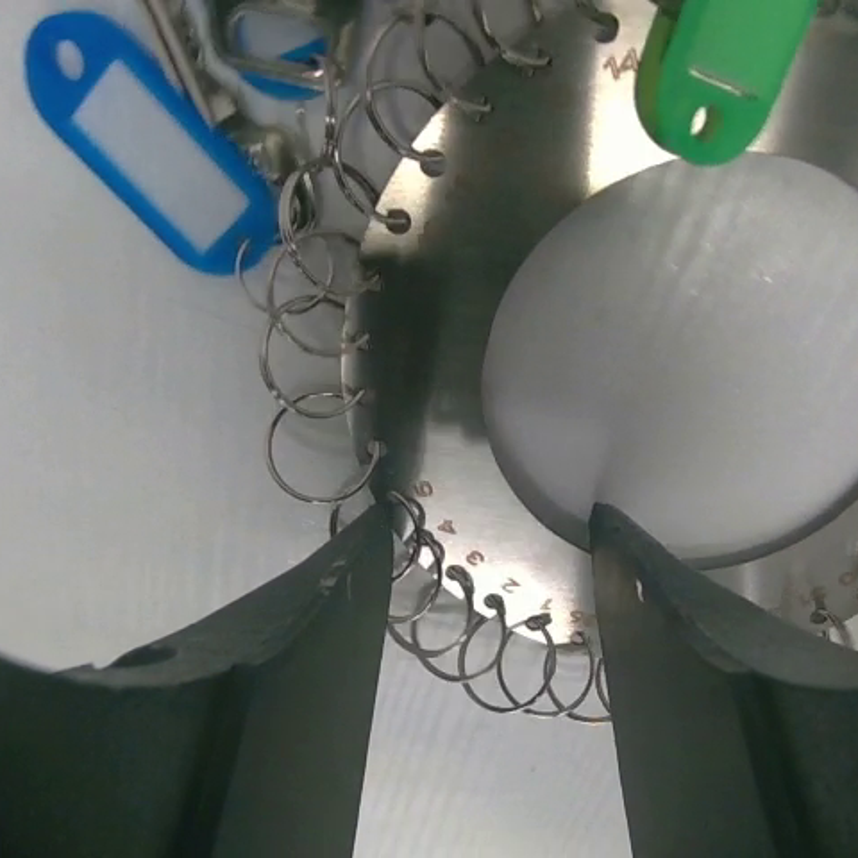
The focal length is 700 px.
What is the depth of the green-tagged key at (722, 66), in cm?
10.9
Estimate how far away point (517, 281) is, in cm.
13.0
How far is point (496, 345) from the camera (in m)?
0.14
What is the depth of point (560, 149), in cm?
11.8
